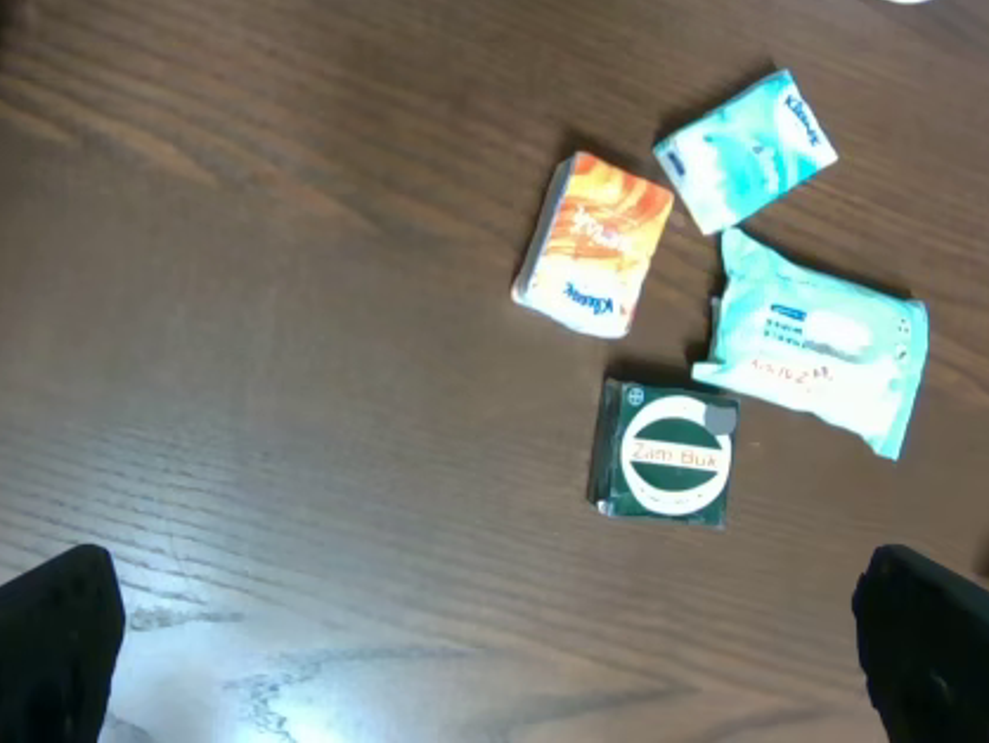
[request] Tell me the sideways offset of the orange packet at (578, 285) relative to the end effector. (in cm)
[reply] Just about 4.4cm to the right.
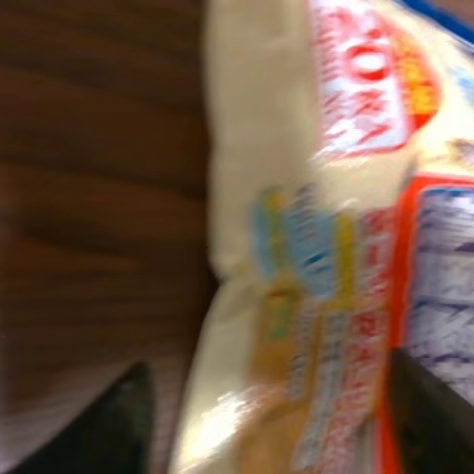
[request] Tell me the sideways offset of the bag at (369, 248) relative to the end effector. (in cm)
[reply] Just about 2.8cm to the right.
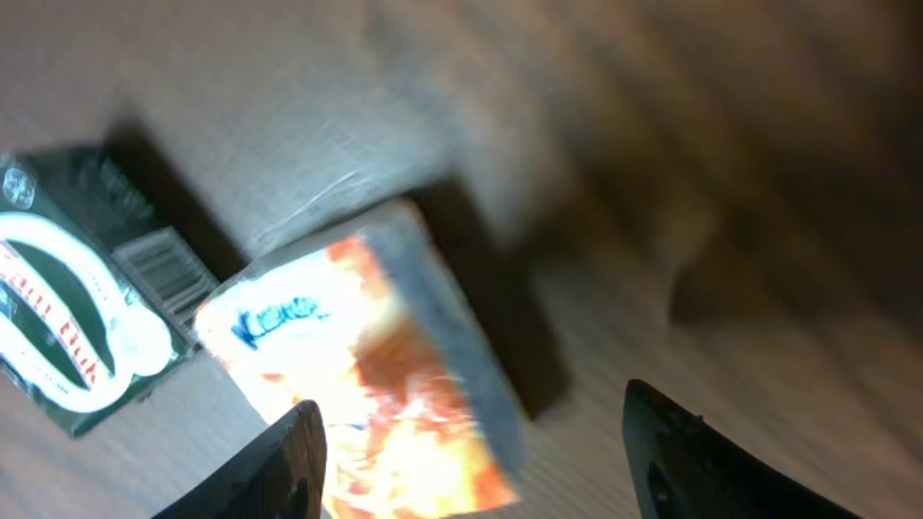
[request] Tell me the sideways offset of the green packet relative to the end effector. (in cm)
[reply] Just about 8.6cm to the left.
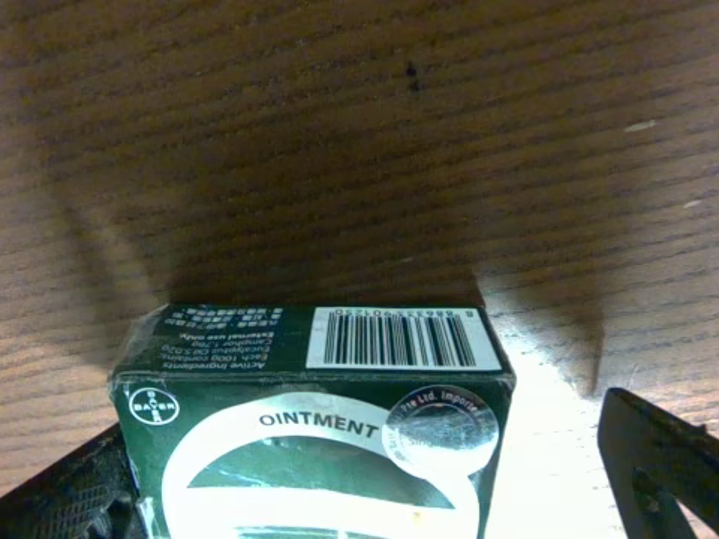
[request] Tell me the sideways offset of the green packet relative to the end effector. (in cm)
[reply] Just about 0.8cm to the left.
